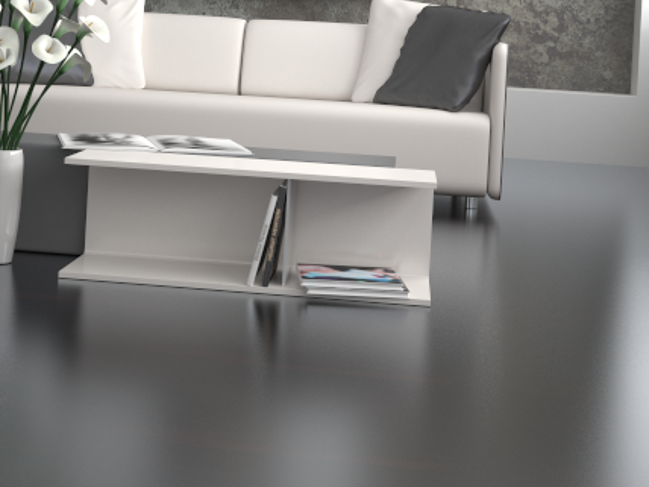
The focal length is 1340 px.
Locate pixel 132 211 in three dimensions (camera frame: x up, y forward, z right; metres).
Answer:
(0.09, 3.78, -0.54)

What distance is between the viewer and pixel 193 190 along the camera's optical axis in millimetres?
3760

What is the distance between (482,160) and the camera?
5.25m

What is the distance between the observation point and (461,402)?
8.65 ft

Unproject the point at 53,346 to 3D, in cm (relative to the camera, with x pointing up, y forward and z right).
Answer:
(-21, 284, -57)

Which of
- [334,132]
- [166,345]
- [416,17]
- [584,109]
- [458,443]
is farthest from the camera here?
[584,109]

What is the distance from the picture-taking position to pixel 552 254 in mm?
4416

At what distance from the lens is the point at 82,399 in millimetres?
2481

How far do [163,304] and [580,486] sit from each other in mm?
1365

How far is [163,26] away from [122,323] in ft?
9.94

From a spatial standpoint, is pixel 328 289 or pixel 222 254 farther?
pixel 222 254

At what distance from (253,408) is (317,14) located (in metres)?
5.60

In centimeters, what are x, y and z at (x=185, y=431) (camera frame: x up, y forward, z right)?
(-31, 234, -24)

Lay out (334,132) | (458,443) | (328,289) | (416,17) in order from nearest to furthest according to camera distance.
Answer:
(458,443)
(328,289)
(334,132)
(416,17)

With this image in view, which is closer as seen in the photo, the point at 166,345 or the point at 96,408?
the point at 96,408

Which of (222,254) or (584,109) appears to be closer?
(222,254)

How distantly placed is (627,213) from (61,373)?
3.40 m

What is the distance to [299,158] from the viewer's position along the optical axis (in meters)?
3.82

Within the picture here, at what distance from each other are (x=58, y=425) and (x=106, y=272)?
1.26m

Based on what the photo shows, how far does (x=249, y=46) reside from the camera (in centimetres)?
584

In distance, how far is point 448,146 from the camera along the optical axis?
5241mm

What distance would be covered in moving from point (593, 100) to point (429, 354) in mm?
4795

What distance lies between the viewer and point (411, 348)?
3.04 meters
